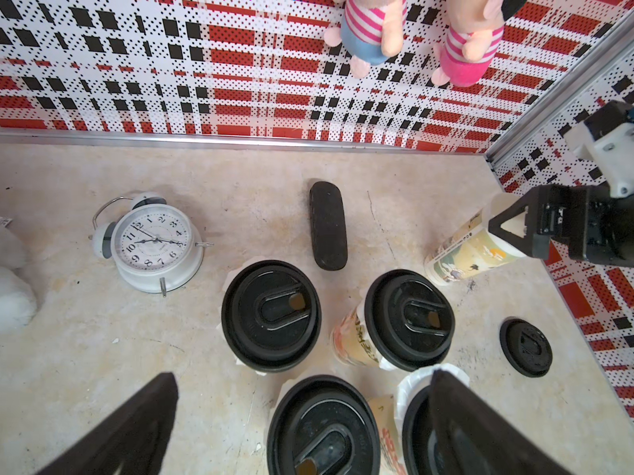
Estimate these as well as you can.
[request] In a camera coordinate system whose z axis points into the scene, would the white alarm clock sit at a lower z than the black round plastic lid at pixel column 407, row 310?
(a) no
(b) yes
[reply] (a)
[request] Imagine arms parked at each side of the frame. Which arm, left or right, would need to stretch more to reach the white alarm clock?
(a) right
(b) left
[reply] (a)
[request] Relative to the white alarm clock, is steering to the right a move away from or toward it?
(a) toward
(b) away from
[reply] (b)
